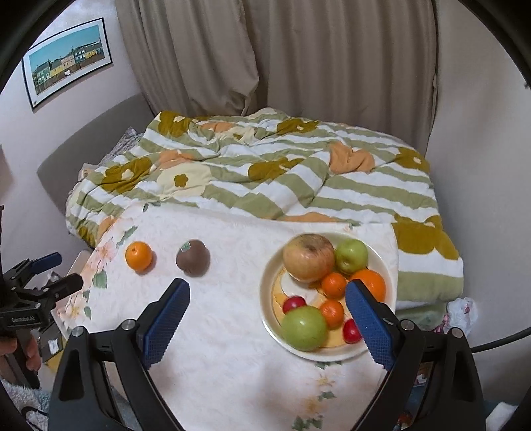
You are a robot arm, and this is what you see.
Q1. For this photo, is the kiwi @ (192, 259) or the green striped quilt @ (268, 163) closer to the camera?
A1. kiwi

Q2. would the kiwi @ (192, 259) be more than 3 cm across
A2. yep

Q3. How far is the cream plate @ (343, 352) located from the orange @ (369, 277) in cm? No need to be exact. Leave out the unit.
A3. 10

Q4. Looking at this photo, is the orange @ (369, 277) or the cream plate @ (343, 352) farther from where the picture was taken?
A4. orange

